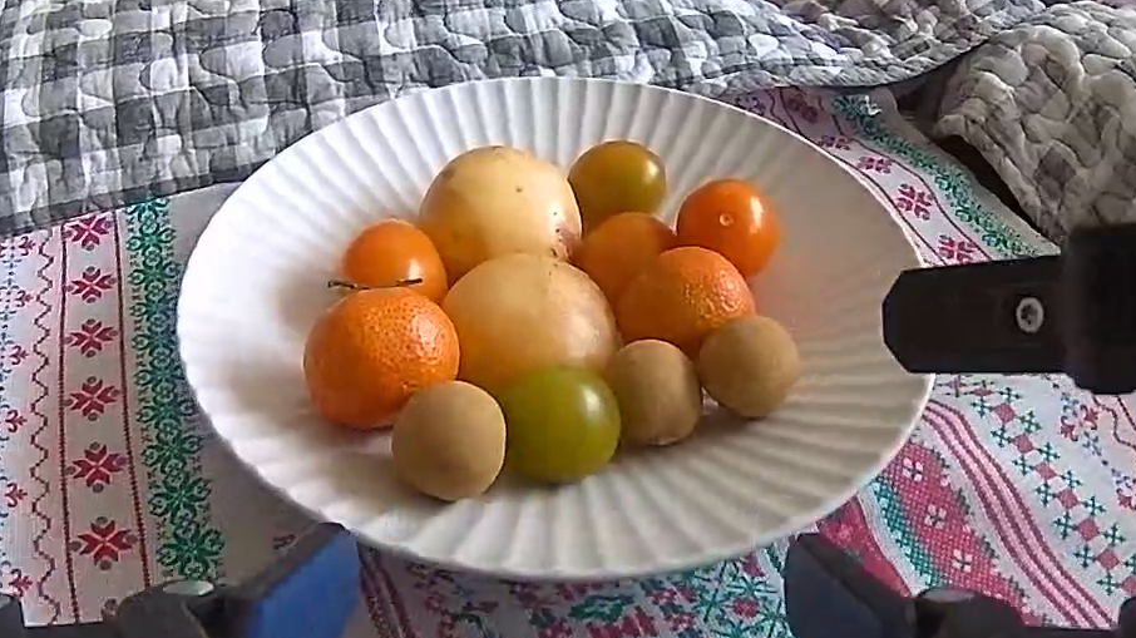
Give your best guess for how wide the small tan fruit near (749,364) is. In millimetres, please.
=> 25 millimetres
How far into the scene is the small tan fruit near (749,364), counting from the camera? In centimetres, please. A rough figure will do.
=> 23 centimetres
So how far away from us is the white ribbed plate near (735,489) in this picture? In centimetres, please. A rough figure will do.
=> 21 centimetres
